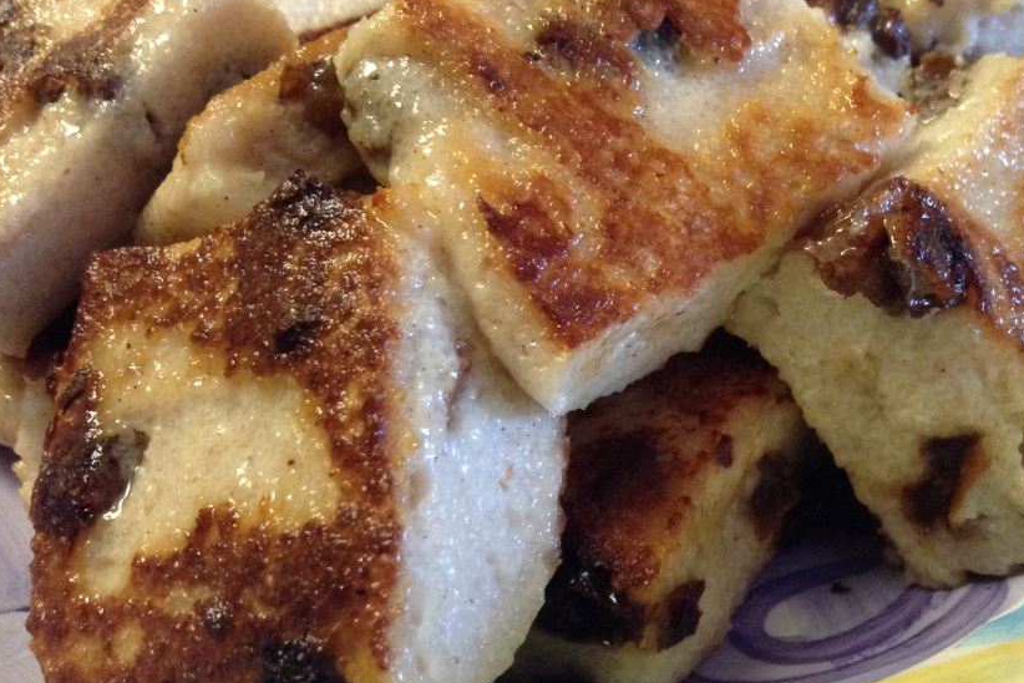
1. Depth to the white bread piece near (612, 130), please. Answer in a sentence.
From the lens, the white bread piece near (612, 130) is about 6.7 inches away.
